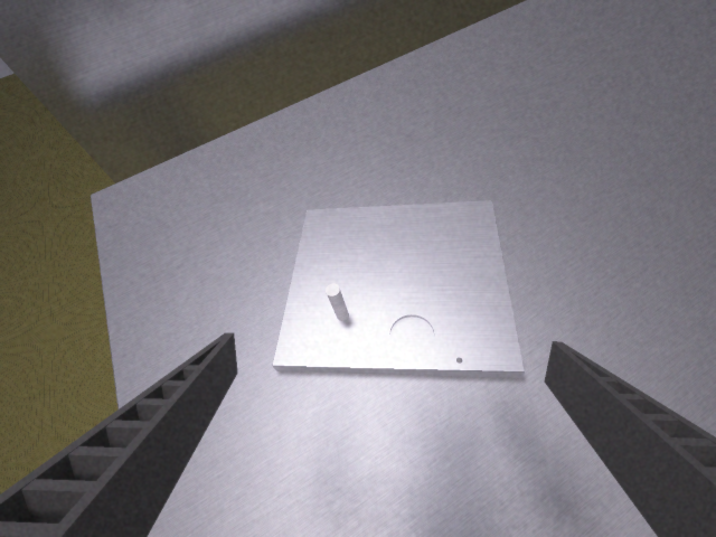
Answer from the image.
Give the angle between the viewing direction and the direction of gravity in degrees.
Around 36°
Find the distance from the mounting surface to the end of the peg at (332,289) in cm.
Around 3.9 centimeters
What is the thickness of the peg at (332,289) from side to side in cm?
Around 1.0 centimeters
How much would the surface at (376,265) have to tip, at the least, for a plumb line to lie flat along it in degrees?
Around 90°
